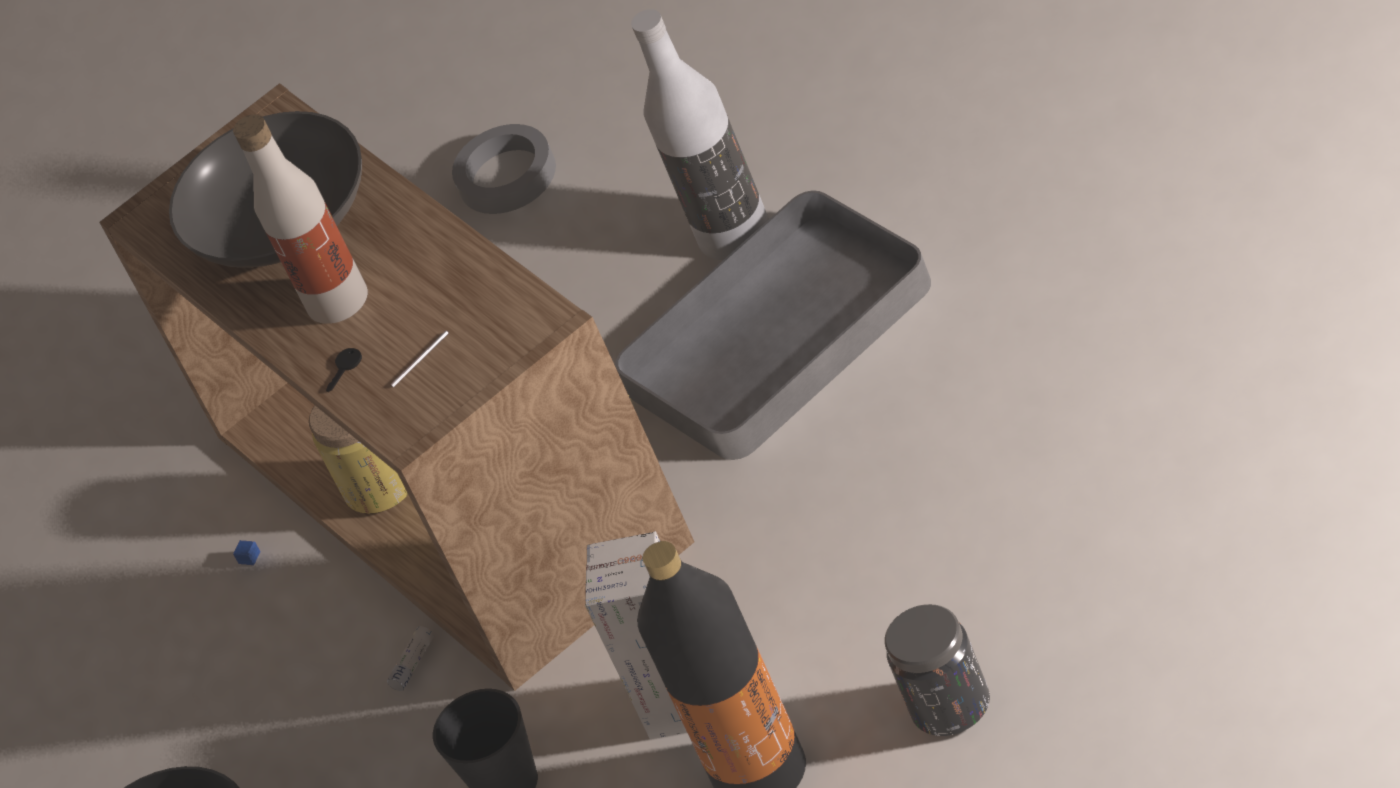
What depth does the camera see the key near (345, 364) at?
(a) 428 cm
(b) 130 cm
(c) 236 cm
a
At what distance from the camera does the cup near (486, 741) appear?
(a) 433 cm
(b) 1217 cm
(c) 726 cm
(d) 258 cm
a
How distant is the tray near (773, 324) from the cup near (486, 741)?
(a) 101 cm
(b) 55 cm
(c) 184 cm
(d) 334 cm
b
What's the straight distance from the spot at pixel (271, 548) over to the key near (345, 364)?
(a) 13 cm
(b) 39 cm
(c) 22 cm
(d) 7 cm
b
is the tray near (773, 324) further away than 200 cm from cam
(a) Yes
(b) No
a
